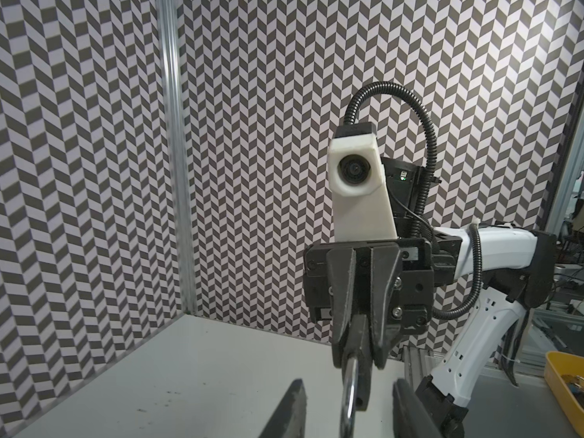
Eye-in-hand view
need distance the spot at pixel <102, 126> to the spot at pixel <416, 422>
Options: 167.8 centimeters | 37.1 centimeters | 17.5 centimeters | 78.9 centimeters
78.9 centimeters
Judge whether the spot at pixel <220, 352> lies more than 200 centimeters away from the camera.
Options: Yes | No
No
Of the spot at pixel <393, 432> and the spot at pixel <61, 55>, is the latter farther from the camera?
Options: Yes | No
Yes
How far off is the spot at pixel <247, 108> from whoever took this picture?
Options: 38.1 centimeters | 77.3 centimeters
77.3 centimeters
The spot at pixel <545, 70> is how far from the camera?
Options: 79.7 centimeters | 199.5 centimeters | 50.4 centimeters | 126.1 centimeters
50.4 centimeters
